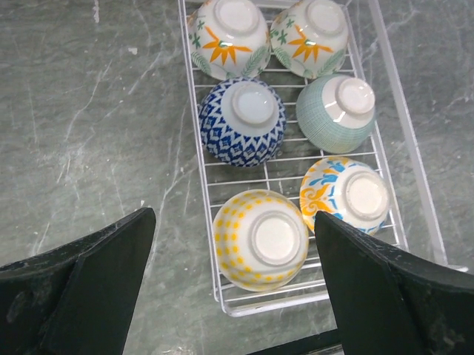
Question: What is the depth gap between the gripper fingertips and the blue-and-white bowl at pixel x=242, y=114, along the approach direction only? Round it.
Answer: That'd be 0.18m.

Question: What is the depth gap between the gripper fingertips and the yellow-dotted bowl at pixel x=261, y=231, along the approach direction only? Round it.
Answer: That'd be 0.07m.

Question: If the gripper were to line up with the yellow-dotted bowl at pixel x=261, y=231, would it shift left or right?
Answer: For the yellow-dotted bowl at pixel x=261, y=231, it's right.

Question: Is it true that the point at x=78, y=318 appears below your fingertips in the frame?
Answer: Yes.

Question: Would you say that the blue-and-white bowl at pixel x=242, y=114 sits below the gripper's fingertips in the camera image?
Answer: No.

